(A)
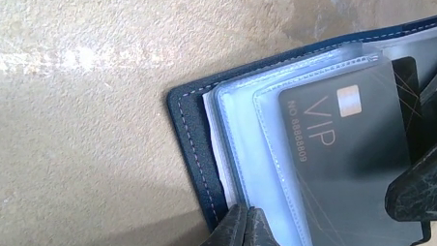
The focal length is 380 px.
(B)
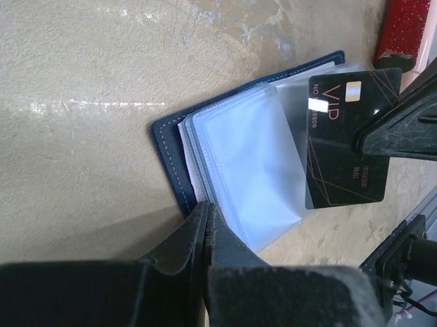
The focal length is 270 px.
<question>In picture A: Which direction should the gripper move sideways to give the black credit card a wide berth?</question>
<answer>left</answer>
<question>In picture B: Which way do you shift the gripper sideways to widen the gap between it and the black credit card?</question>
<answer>left</answer>
